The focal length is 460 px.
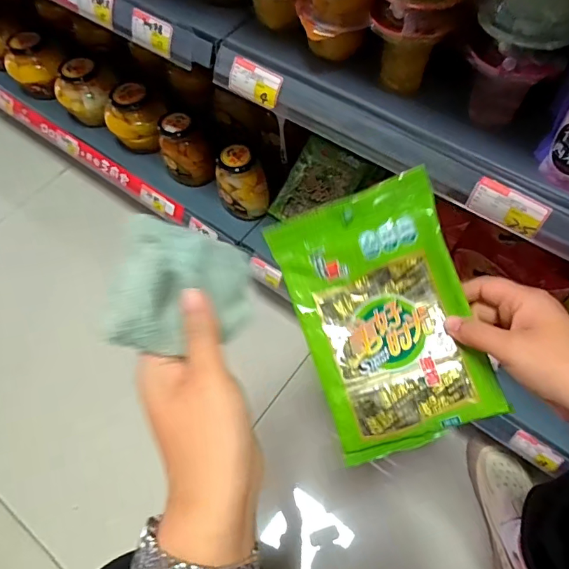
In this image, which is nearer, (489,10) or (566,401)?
(566,401)

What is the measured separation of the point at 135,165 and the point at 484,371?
32.96 inches

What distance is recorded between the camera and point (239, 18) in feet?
1.854

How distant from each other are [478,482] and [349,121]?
0.620m

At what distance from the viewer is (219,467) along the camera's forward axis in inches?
9.73

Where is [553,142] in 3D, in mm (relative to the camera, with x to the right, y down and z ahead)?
(245, -130, 404)

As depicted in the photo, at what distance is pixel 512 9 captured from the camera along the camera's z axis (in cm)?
36.1

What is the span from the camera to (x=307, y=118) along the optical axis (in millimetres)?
524

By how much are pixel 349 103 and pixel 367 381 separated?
30.6 cm

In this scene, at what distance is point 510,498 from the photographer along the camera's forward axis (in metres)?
0.712

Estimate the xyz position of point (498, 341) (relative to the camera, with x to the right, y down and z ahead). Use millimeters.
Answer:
(150, 40, 317)

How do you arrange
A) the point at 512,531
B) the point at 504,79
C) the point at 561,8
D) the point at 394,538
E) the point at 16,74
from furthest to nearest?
the point at 16,74 > the point at 394,538 > the point at 512,531 > the point at 504,79 > the point at 561,8

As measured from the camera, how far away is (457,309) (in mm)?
358

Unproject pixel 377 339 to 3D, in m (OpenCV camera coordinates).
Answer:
(0.077, 0.046, 0.378)

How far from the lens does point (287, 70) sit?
1.709ft

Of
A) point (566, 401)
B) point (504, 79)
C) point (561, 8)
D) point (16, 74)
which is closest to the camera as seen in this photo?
point (566, 401)

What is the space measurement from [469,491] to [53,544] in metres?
0.703

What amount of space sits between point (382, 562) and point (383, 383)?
0.555 m

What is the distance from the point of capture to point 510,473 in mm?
743

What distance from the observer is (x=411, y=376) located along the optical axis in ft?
1.201

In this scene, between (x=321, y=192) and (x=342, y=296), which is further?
(x=321, y=192)

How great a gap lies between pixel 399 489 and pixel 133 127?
2.807ft

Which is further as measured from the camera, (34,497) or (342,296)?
(34,497)
